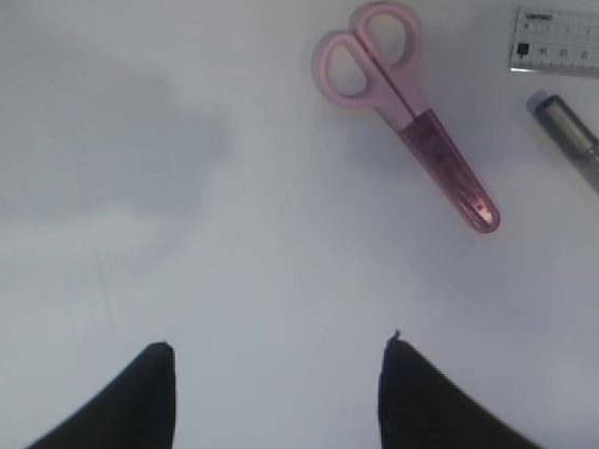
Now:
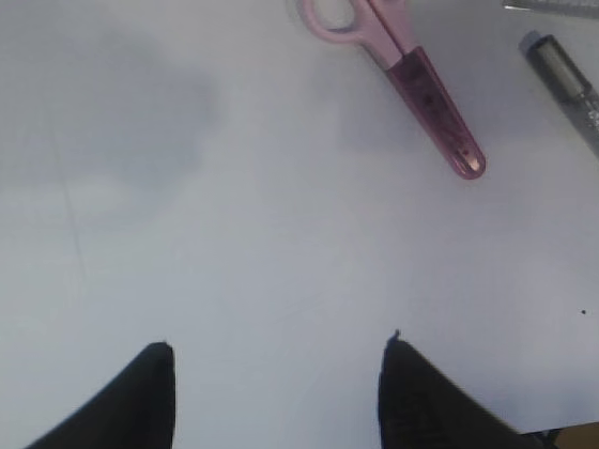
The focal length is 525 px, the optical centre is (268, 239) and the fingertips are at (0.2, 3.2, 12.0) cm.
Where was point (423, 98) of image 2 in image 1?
[435, 156]
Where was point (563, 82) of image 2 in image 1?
[571, 139]
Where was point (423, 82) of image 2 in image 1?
[434, 142]
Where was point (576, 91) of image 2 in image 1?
[584, 147]
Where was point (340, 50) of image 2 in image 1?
[353, 114]
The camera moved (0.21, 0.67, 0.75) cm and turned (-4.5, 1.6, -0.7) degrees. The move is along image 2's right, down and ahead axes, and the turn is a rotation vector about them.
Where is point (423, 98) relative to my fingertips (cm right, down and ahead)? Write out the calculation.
In image 1: (435, 156)
Lens distortion: small
With the camera's turn undone = (435, 156) rotated by (4.5, -1.6, 0.7) degrees = (423, 116)
Parallax in y = 116 − 98 = 18 px
Pixels from centre = 116 − 239 = -123 px
Depth = (focal length × move down − pixels from centre × move ahead) ÷ parallax = (525 × 0.67 − (-123) × 0.75) ÷ 18 = (351.75 − (-92.25)) ÷ 18 = 444 ÷ 18 = 24.7 cm
Right of the camera = (x − centre x) × depth ÷ focal length = (423 − 268) × 24.7 ÷ 525 = 7.3 cm
Down from the camera = (y − centre y) × depth ÷ focal length = (98 − 239) × 24.7 ÷ 525 = -6.6 cm
From the fingertips = (right, down, depth) − fingertips = (7.3, -6.6, 24.7) − (0.2, 3.2, 12.0) = (7.1, -9.8, 12.7) cm
Between the fingers? no
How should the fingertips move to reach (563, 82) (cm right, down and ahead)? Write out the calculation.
In image 1: (571, 139)
Lens distortion: small
With the camera's turn undone = (571, 139) rotated by (4.5, -1.6, 0.7) degrees = (558, 101)
Parallax in y = 101 − 82 = 19 px
Pixels from centre = 101 − 239 = -138 px
Depth = (focal length × move down − pixels from centre × move ahead) ÷ parallax = (525 × 0.67 − (-138) × 0.75) ÷ 19 = (351.75 − (-103.5)) ÷ 19 = 455.25 ÷ 19 = 24.0 cm
Right of the camera ≈ 13.3 cm
Down from the camera ≈ -7.1 cm
From the fingertips = (right, down, depth) − fingertips = (13.3, -7.1, 24.0) − (0.2, 3.2, 12.0) = (13.1, -10.3, 12.0) cm
Between the fingers? no
